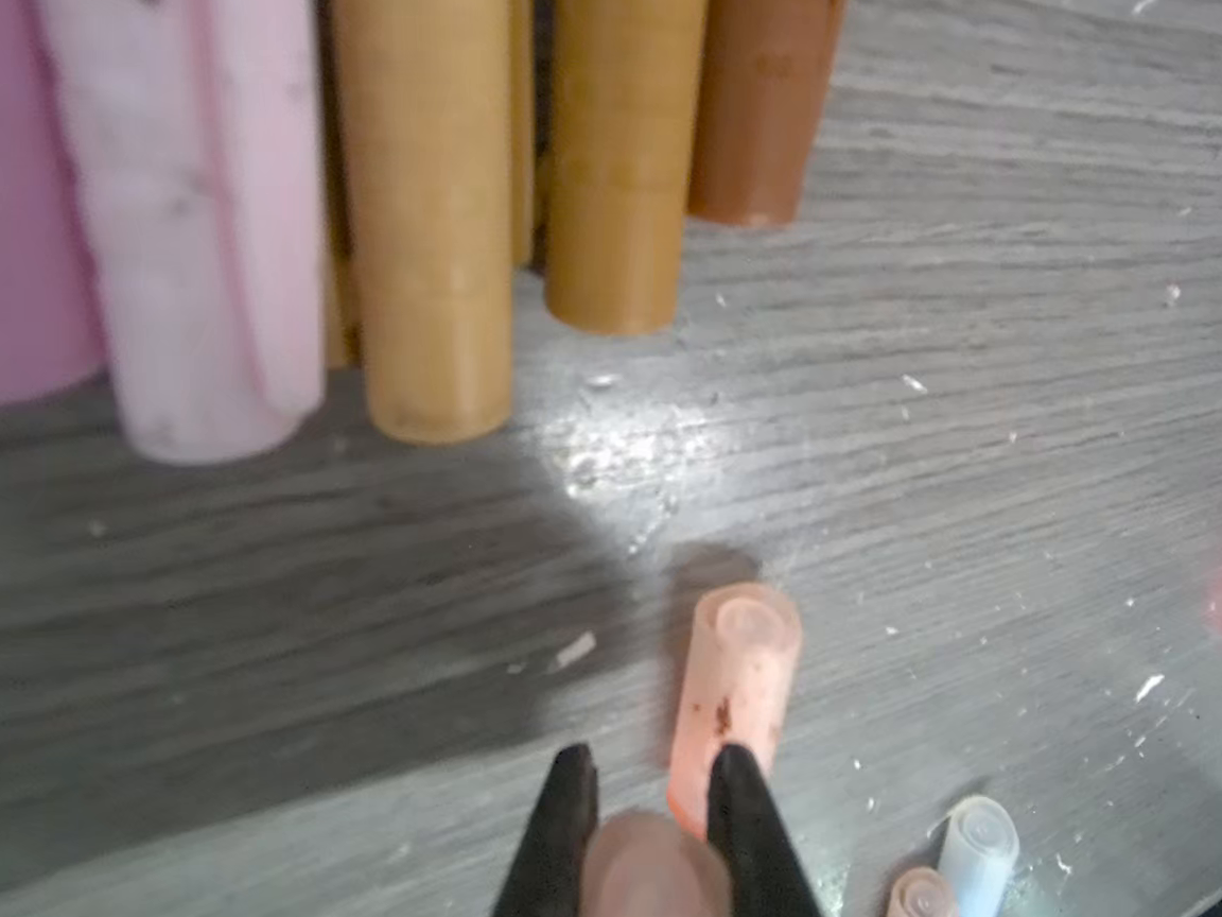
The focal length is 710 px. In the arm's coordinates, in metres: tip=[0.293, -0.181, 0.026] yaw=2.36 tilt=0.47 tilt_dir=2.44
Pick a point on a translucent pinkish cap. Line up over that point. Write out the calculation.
Translucent pinkish cap: pixel (651, 914)
Where the gripper would land: (602, 721)
Error right in the picture ≈ -0.008 m (measured in the arm's xy plane; from this camera angle, the point appears right of the landing spot)
Error up in the picture ≈ 0.013 m (measured in the arm's xy plane; from this camera angle, the point appears below the landing spot)
Picture right, in the arm's axes = (cos(yaw), sin(yaw)) = (cos(2.36), sin(2.36)) = (-0.710, 0.704)
Picture up, in the arm's axes = (-sin(yaw), cos(yaw)) = (-0.704, -0.710)
Move = error right · picture right + error up · picture up = -0.008 · (-0.710, 0.704) + 0.013 · (-0.704, -0.710) = (-0.003, -0.015) m
Goal = tip + move = (0.293, -0.181) + (-0.003, -0.015) = (0.290, -0.196) m
Distance to move = √((-0.003)² + (-0.015)²) = 0.015 m
Lined up before moving (within 0.02 m)? 0.015 < 0.02, so yes
